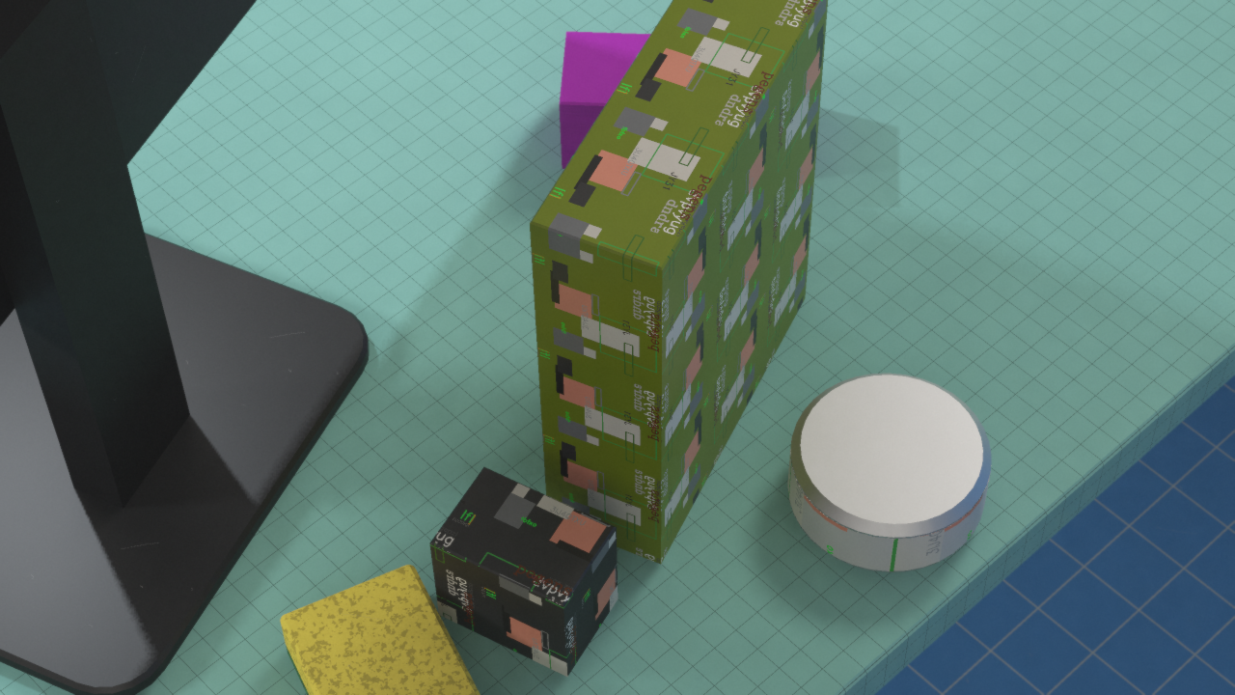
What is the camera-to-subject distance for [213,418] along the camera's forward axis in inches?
43.23

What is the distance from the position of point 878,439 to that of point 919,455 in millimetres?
18

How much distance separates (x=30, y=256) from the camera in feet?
3.08

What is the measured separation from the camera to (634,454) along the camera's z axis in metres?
1.00

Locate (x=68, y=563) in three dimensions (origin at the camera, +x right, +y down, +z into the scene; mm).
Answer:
(-232, 91, 1053)

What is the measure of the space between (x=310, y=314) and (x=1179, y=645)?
44.47 inches

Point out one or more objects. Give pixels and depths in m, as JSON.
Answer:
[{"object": "can", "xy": [889, 472], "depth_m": 1.046}]

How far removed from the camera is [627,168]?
0.93 m

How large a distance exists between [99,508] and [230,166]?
0.680 ft

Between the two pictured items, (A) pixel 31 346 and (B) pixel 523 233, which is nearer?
(A) pixel 31 346

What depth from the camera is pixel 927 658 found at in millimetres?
2047

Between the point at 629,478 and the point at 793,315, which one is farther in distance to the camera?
the point at 793,315

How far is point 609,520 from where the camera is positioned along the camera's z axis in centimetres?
105.2

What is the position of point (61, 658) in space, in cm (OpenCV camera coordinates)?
(-22.9, 12.8, 102.5)

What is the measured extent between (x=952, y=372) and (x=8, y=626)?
42.6 centimetres

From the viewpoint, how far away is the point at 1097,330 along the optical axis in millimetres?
1135

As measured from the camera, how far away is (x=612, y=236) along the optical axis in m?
0.91

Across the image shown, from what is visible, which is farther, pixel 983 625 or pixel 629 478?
pixel 983 625
